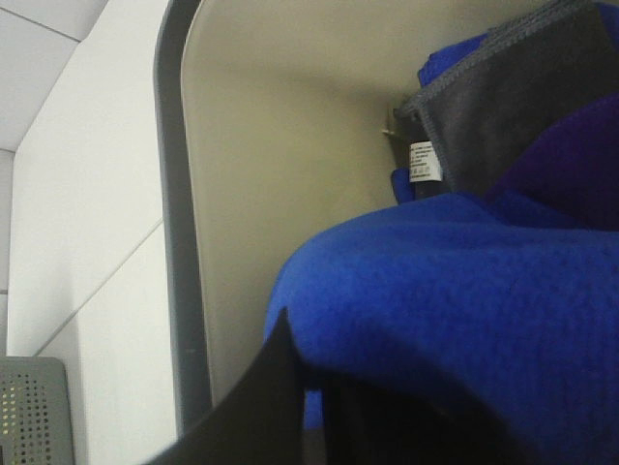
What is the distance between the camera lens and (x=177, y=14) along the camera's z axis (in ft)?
0.70

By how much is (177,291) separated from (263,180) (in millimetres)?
74

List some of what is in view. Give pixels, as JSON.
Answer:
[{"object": "folded blue towel", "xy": [464, 311]}]

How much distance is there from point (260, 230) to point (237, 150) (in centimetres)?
4.1

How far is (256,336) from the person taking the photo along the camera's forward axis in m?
0.20

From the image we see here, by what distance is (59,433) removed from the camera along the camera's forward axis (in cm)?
61.8

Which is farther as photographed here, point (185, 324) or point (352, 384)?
point (185, 324)

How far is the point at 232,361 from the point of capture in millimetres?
187

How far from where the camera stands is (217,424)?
0.230 ft

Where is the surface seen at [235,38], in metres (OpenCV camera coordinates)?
(-0.035, -0.085, 0.232)

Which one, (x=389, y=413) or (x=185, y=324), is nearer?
(x=389, y=413)

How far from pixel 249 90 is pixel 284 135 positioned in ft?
0.10

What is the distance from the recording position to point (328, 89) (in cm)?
29.0

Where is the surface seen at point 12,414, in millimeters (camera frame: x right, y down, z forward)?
(-366, 244, 600)

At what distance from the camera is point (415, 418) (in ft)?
0.23

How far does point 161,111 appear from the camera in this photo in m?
0.21

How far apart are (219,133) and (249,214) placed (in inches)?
1.64
